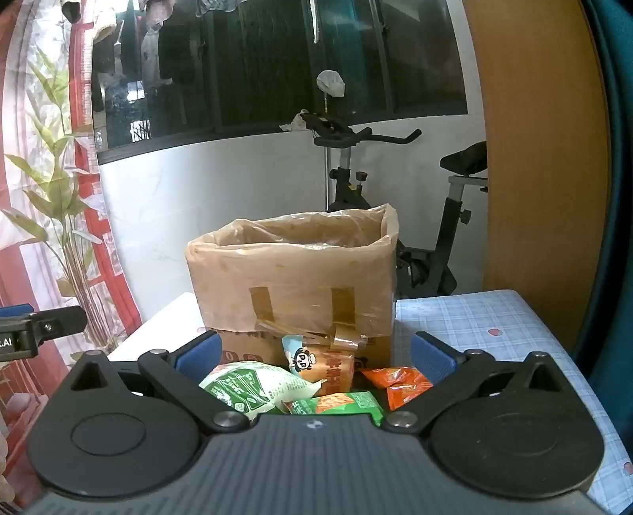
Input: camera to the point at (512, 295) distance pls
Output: 57.7cm.
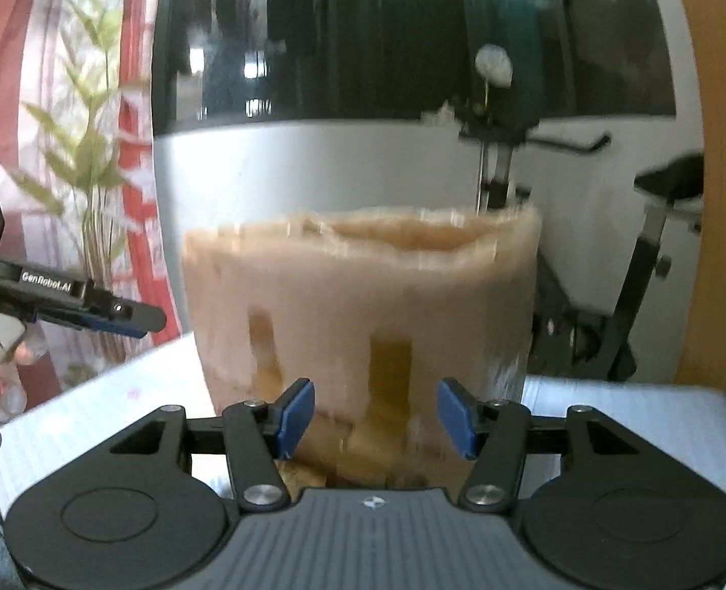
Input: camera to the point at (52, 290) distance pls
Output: 17.3cm.
